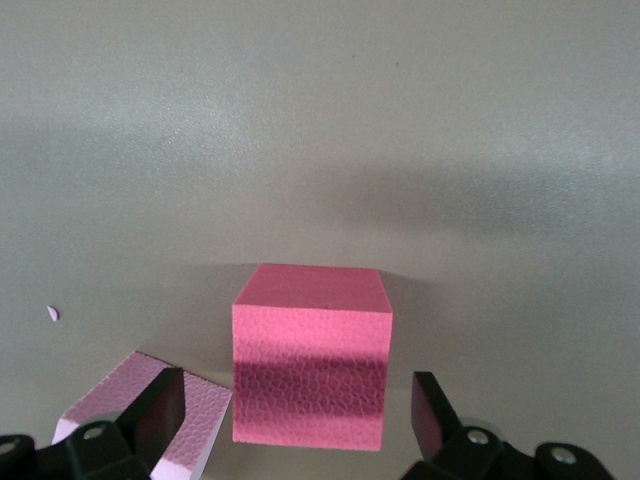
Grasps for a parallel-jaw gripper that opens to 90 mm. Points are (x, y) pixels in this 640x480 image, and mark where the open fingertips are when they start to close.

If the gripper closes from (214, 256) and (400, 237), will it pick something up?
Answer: No

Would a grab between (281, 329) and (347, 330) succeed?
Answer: No

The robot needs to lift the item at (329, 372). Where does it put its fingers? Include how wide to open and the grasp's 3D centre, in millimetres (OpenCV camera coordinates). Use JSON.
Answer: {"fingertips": [[227, 340], [404, 349]], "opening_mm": 82, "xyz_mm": [-4, 47, 180]}

